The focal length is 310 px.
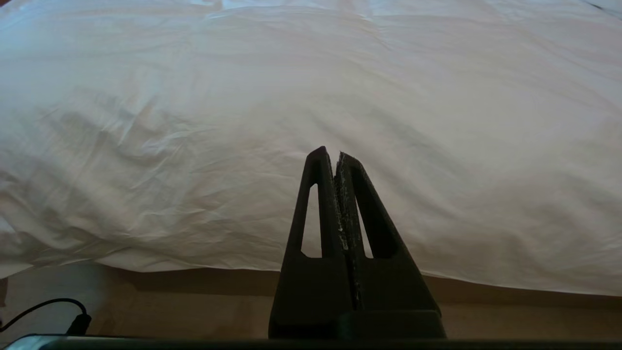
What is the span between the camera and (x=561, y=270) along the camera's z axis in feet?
1.387

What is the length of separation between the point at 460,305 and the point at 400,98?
65.6cm

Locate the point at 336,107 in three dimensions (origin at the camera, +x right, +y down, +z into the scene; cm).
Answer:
(3.1, -8.5, 38.6)

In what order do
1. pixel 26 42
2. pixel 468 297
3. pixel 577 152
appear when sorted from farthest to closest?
pixel 468 297
pixel 26 42
pixel 577 152

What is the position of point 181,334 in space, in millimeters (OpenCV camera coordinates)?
(-306, 372, 742)

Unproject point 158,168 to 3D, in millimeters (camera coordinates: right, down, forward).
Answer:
(-189, -10, 387)

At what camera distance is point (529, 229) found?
385 mm

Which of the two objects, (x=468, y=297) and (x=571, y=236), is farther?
(x=468, y=297)

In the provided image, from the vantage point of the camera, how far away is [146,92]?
390 millimetres

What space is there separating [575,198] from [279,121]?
36.5 centimetres

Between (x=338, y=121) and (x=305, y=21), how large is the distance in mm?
270

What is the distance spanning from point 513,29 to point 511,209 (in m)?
0.399

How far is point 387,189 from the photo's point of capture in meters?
0.383

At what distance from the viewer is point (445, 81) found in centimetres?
42.2

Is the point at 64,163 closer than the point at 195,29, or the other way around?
the point at 64,163

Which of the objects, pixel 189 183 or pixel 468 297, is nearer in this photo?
pixel 189 183

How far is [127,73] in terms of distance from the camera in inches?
16.07

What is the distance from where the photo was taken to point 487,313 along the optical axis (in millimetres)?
797

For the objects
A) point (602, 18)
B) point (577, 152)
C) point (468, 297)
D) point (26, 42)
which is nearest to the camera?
point (577, 152)

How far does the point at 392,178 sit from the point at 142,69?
0.354m

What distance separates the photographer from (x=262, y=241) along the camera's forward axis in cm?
42.0

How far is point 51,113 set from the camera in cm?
37.6

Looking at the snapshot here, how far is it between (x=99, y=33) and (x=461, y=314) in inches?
37.65
